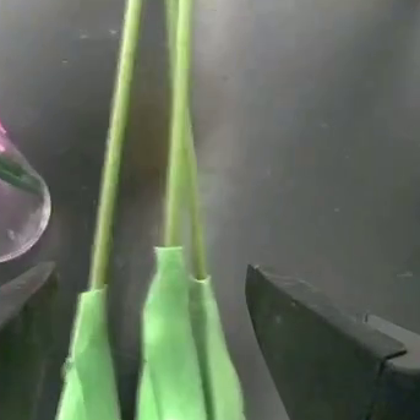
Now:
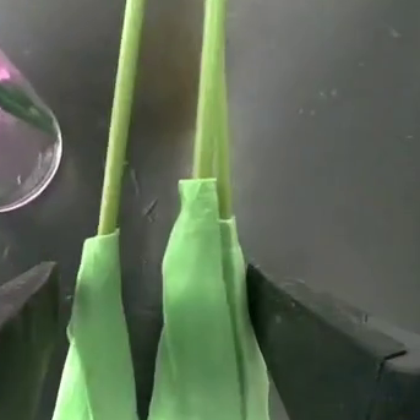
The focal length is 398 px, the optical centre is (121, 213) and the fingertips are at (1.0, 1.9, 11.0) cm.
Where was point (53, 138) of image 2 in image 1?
[41, 201]
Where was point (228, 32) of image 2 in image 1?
[195, 116]
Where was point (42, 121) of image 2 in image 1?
[32, 187]
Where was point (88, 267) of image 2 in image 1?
[82, 316]
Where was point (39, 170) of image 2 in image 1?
[30, 228]
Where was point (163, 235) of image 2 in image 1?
[140, 288]
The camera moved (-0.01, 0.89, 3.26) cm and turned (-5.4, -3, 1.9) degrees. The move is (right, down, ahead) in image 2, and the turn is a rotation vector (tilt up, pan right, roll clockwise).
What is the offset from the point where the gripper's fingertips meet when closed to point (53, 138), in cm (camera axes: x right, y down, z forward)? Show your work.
In image 1: (41, 201)
Lens distortion: small
With the camera's turn undone = (41, 201) rotated by (5.4, 3, -1.9) degrees = (61, 166)
Shift in y = 166 − 138 = 28 px
Pixels from centre = 166 − 213 = -47 px
Depth = (focal length × move down − pixels from centre × move ahead) ÷ shift = (398 × 0.89 − (-47) × 3.26) ÷ 28 = (354.22 − (-153.22)) ÷ 28 = 507.44 ÷ 28 = 18.1 cm
Right of the camera = (x − centre x) × depth ÷ focal length = (53 − 121) × 18.1 ÷ 398 = -3.1 cm
Down from the camera = (y − centre y) × depth ÷ focal length = (138 − 213) × 18.1 ÷ 398 = -3.4 cm
From the fingertips = (right, down, depth) − fingertips = (-3.1, -3.4, 18.1) − (1.0, 1.9, 11.0) = (-4.1, -5.3, 7.1) cm
Between the fingers? no
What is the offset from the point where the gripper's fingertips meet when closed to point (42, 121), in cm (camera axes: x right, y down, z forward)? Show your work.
In image 1: (32, 187)
Lens distortion: small
With the camera's turn undone = (32, 187) rotated by (5.4, 3, -1.9) degrees = (51, 152)
Shift in y = 152 − 121 = 31 px
Pixels from centre = 152 − 213 = -61 px
Depth = (focal length × move down − pixels from centre × move ahead) ÷ shift = (398 × 0.89 − (-61) × 3.26) ÷ 31 = (354.22 − (-198.86)) ÷ 31 = 553.08 ÷ 31 = 17.8 cm
Right of the camera = (x − centre x) × depth ÷ focal length = (42 − 121) × 17.8 ÷ 398 = -3.5 cm
Down from the camera = (y − centre y) × depth ÷ focal length = (121 − 213) × 17.8 ÷ 398 = -4.1 cm
From the fingertips = (right, down, depth) − fingertips = (-3.5, -4.1, 17.8) − (1.0, 1.9, 11.0) = (-4.5, -6.0, 6.8) cm
Between the fingers? no
